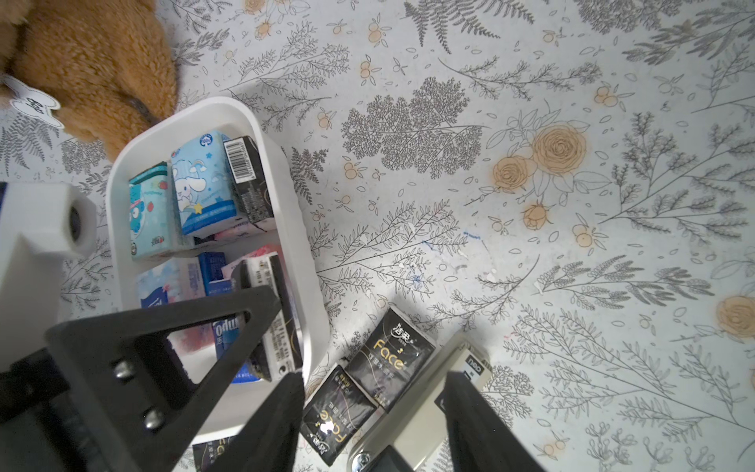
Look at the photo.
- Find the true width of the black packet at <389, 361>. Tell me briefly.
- Somewhere near 6.2 centimeters.
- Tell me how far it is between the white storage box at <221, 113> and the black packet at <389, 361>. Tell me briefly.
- Around 23.9 centimeters, point to point.
